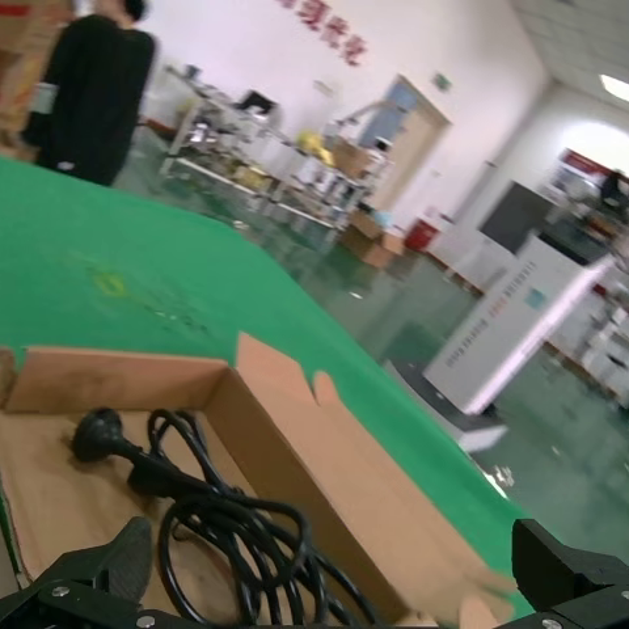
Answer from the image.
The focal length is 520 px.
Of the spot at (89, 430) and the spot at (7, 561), the spot at (7, 561) is lower.
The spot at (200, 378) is 1.5 inches above the table.
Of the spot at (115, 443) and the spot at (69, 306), the spot at (115, 443) is higher.
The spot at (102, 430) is 1.4 inches above the table.
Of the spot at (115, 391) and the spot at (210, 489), the spot at (210, 489) is higher.
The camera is 10.8 inches above the table.
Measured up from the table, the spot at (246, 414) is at 1.5 inches.
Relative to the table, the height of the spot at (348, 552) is 1.6 inches.
